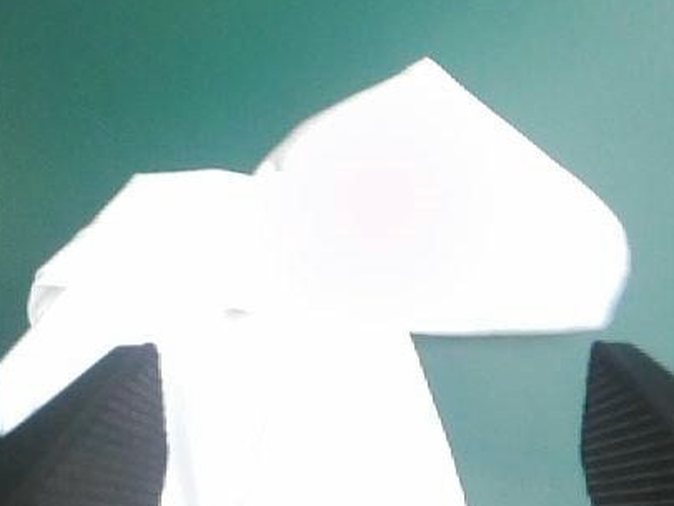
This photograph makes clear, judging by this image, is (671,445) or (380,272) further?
(380,272)

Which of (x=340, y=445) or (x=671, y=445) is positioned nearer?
(x=671, y=445)

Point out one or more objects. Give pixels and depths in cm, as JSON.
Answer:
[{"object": "T-shirt", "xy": [395, 208], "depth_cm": 31.6}]

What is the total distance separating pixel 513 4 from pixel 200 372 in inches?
7.61

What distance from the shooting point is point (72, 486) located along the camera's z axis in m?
0.092

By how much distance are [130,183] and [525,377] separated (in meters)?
0.167

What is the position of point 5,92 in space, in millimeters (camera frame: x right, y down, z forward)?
(-132, -64, 329)

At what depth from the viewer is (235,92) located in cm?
32.8

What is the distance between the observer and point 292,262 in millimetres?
310

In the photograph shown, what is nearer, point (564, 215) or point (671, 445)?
point (671, 445)

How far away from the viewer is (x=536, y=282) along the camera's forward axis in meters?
0.308

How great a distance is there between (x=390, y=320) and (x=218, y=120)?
10.4cm

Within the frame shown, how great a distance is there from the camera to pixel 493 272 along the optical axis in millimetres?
313

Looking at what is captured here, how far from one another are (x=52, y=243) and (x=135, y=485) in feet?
0.740

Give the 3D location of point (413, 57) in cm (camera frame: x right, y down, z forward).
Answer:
(3.1, -8.0, 33.1)

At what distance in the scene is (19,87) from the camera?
329mm

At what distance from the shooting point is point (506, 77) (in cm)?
32.9

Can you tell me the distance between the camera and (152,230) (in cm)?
31.1
